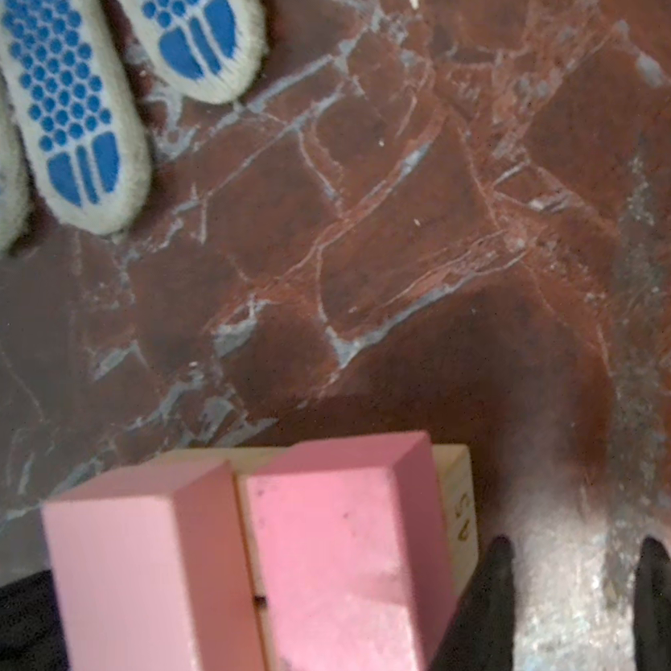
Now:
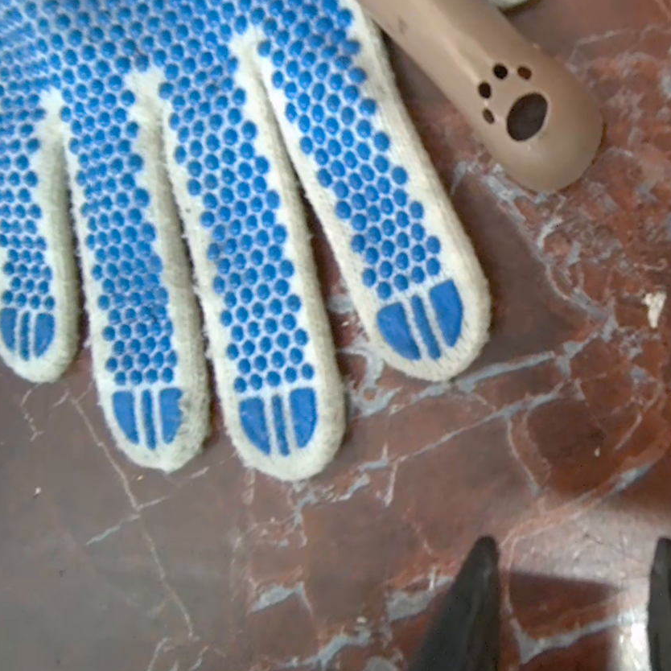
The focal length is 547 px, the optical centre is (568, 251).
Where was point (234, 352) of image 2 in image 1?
[37, 112]
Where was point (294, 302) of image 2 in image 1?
[85, 50]
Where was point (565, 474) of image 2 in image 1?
[356, 172]
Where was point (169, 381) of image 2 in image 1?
out of view
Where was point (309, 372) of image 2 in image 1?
[107, 116]
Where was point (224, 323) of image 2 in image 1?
[24, 85]
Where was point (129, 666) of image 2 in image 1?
out of view
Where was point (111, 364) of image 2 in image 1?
out of view
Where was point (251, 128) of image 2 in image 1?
out of view
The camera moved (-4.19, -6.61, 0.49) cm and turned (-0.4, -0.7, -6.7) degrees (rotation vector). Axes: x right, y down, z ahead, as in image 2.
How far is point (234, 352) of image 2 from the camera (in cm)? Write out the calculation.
Match in image 1: (37, 112)
Lens distortion: small, but non-square pixels can throw off triangulation
Depth by eye ≈ 12.2 cm
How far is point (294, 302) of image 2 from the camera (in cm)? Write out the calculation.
Match in image 1: (85, 50)
Lens distortion: small, but non-square pixels can throw off triangulation
Depth by eye ≈ 11.9 cm
